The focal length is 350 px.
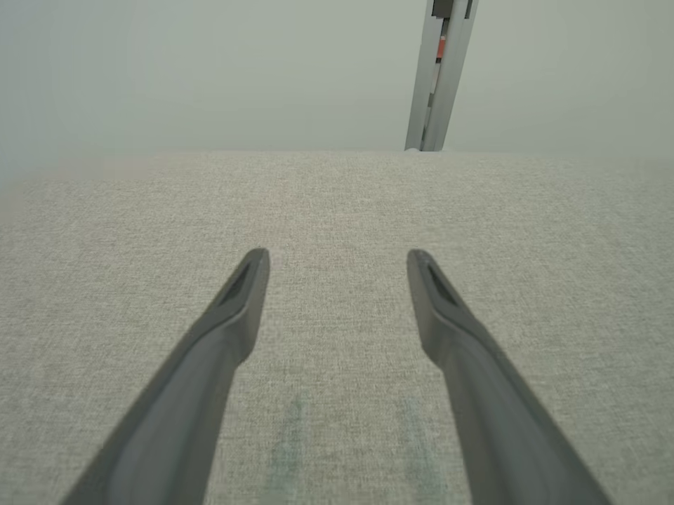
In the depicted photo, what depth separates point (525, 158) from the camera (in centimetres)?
35.4

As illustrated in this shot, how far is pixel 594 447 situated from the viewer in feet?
0.47

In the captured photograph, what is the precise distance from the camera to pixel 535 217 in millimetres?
263

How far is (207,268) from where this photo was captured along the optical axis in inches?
8.39

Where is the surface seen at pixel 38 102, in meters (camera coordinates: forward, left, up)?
(0.534, 0.505, 0.254)

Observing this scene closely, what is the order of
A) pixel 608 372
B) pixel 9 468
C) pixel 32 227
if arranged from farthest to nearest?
1. pixel 32 227
2. pixel 608 372
3. pixel 9 468

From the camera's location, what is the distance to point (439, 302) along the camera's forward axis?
0.08m

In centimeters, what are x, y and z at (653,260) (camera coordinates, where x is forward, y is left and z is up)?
(22.8, -21.5, -0.6)

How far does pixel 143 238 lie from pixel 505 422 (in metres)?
0.24

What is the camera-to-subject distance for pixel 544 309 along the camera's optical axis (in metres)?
0.20

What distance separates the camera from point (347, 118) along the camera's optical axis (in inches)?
24.03

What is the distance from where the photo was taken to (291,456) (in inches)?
5.49

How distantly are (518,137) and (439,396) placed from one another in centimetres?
66.0

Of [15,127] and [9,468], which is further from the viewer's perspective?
[15,127]

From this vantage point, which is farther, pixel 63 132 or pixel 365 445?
pixel 63 132

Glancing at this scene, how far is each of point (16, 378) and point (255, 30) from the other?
536 millimetres

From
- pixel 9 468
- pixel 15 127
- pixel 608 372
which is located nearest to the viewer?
pixel 9 468

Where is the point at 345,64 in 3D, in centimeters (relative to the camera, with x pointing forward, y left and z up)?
(55.0, -1.6, 31.4)

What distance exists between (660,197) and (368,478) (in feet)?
1.14

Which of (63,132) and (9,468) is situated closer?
(9,468)

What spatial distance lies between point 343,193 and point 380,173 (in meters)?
0.05

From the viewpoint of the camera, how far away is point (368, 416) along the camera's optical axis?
0.499ft

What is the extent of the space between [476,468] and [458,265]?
0.17 m
